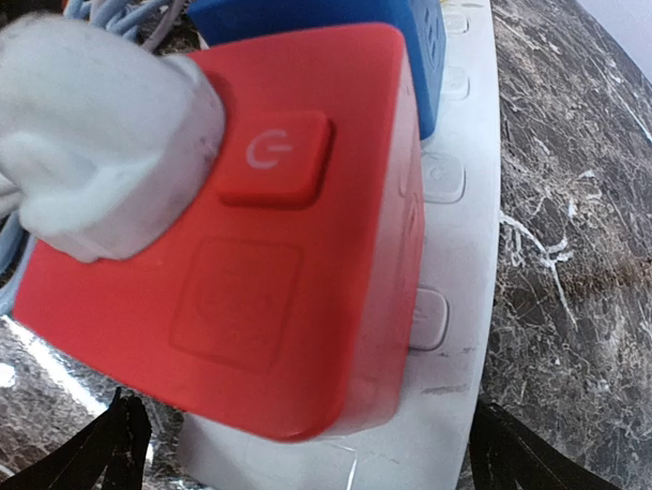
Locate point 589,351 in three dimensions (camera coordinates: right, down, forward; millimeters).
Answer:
(167, 67, 185)

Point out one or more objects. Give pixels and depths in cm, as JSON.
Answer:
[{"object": "red cube", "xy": [252, 242], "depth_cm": 3.7}]

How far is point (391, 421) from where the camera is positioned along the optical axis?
0.08 meters

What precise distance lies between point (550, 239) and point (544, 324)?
5.2 cm

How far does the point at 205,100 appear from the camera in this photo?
1.61 inches

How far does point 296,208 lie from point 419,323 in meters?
0.06

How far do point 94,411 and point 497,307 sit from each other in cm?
19.5

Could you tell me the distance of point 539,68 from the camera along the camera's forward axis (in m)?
0.24

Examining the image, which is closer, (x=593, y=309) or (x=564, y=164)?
(x=593, y=309)

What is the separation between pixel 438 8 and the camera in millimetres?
103

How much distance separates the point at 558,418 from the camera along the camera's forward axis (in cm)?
16.9

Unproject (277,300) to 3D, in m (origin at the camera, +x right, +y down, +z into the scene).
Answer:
(-0.004, 0.005, 0.033)

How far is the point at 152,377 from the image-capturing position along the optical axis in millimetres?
33

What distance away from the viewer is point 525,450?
0.07m

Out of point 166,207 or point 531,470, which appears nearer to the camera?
point 166,207

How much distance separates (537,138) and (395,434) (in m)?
0.22

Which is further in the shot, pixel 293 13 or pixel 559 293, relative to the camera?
pixel 559 293

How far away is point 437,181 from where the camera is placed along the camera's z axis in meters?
0.10
